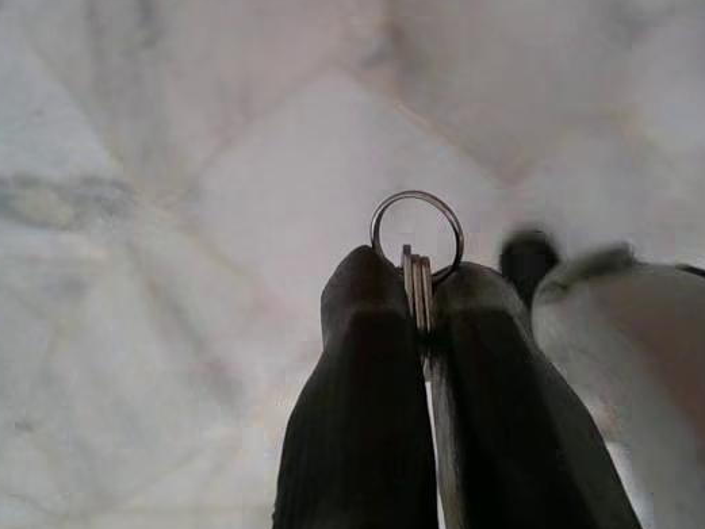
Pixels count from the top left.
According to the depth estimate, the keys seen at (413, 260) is 9.7 cm from the camera.
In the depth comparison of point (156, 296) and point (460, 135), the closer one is point (460, 135).
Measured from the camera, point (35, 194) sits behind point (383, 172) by 13.6 cm.
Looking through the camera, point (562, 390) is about 6.4 cm away.
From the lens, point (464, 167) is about 62.4 cm away.
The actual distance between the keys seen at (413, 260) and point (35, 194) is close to 83.1 cm.
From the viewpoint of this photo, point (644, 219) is 58.8 cm away.
